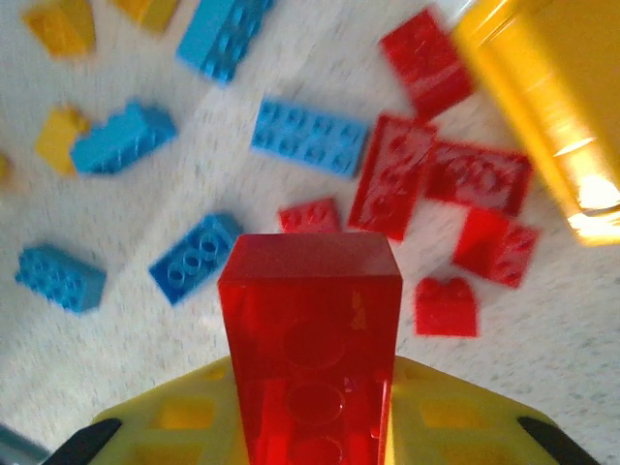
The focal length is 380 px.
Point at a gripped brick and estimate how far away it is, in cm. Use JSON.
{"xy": [310, 349], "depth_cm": 6.9}
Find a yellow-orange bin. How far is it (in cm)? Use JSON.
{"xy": [548, 107], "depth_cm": 15.9}
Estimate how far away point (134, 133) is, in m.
0.230
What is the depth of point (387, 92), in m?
0.215
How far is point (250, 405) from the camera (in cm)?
6.9
